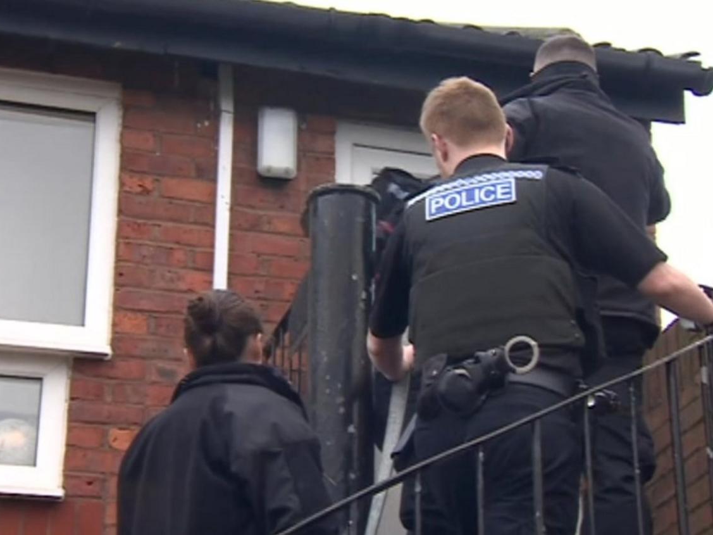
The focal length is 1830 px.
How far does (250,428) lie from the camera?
4.83 metres

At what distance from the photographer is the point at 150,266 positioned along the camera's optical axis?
741 cm

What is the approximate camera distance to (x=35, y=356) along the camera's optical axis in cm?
707

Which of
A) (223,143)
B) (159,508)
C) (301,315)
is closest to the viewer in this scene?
(159,508)

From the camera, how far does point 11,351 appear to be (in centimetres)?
702

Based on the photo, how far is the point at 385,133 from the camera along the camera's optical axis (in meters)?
8.06

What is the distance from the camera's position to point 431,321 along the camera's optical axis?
4.94 meters

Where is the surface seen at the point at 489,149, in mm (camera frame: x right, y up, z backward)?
(376, 334, -5164)

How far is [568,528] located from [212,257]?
3077mm

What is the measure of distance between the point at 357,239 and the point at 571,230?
4.08 feet

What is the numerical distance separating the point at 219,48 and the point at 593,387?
10.2 ft

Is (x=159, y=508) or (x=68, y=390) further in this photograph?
(x=68, y=390)

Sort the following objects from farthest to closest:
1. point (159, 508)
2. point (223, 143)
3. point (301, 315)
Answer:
point (223, 143), point (301, 315), point (159, 508)

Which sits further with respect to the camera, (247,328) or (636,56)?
(636,56)

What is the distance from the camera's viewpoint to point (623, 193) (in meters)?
5.67

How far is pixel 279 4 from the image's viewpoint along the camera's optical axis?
761 centimetres

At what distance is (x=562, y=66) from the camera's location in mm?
5859

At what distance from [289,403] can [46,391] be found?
231 centimetres

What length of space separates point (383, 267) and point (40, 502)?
2.16 m

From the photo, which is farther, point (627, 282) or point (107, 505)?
point (107, 505)

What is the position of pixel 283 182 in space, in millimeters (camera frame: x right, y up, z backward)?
(-311, 359, -7750)

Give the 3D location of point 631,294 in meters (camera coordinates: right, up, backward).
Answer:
(0.82, -0.08, -5.46)

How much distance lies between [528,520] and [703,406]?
1.15 m
